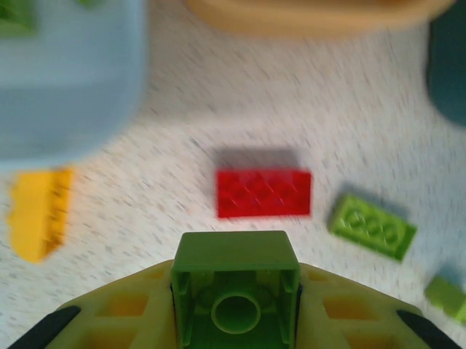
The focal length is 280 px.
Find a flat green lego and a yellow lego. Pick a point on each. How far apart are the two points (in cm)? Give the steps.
Flat green lego: pixel (372, 226), depth: about 21.0 cm
Yellow lego: pixel (36, 212), depth: about 16.1 cm
Difference in the image plane: about 21.7 cm
Depth difference = 21.0 - 16.1 = 4.9 cm
Straight-line distance = sqrt(difference in the image plane^2 + depth difference^2) = sqrt(21.7^2 + 4.9^2) = 22.2 cm
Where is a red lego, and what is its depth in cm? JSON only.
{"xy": [263, 193], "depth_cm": 18.5}
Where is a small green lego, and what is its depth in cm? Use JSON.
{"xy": [235, 255], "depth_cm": 8.1}
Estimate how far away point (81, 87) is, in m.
0.18
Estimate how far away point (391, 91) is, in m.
0.21
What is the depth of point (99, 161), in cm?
19.1
